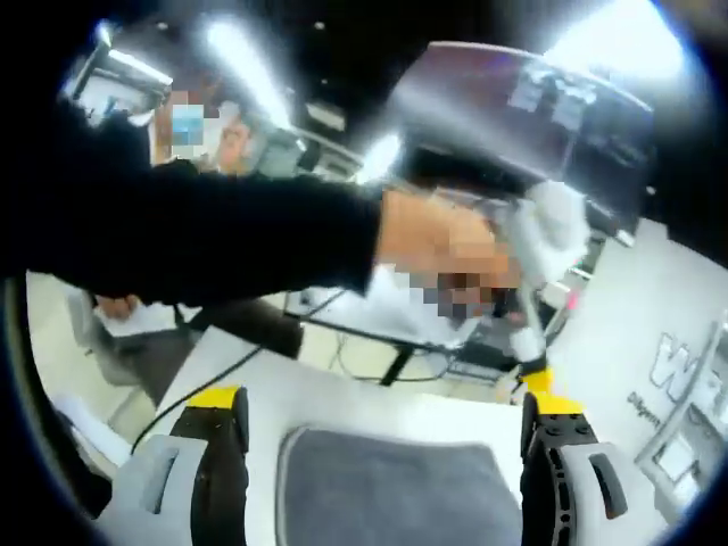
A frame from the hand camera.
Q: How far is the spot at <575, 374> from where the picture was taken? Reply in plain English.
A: 1.722 meters.
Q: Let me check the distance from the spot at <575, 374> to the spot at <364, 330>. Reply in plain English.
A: I'd say 2.609 meters.
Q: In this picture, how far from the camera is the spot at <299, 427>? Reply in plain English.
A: 0.238 meters.
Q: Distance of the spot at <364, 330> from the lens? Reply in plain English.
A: I'd say 0.302 meters.
